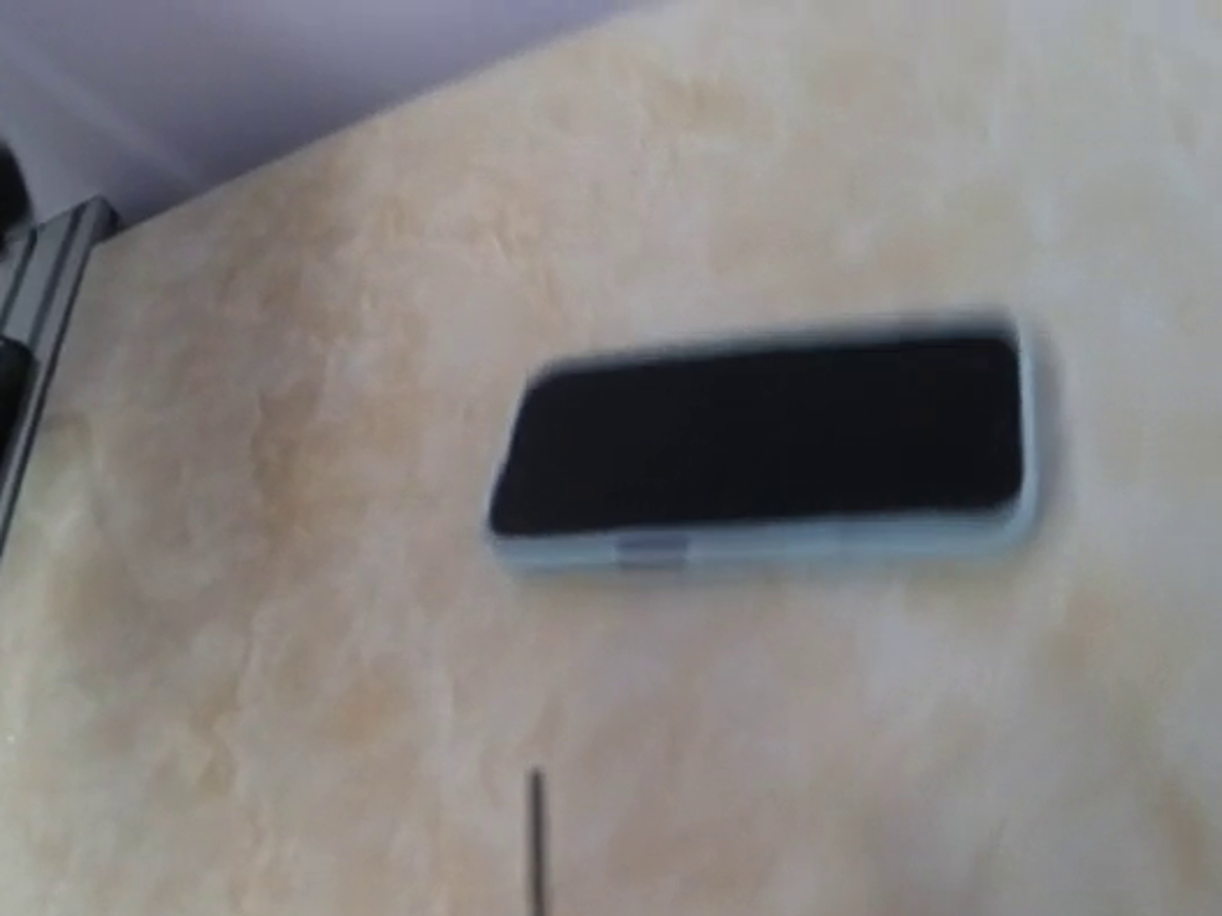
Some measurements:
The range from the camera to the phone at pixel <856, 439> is 30 cm.
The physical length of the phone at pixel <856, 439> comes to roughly 15 cm.
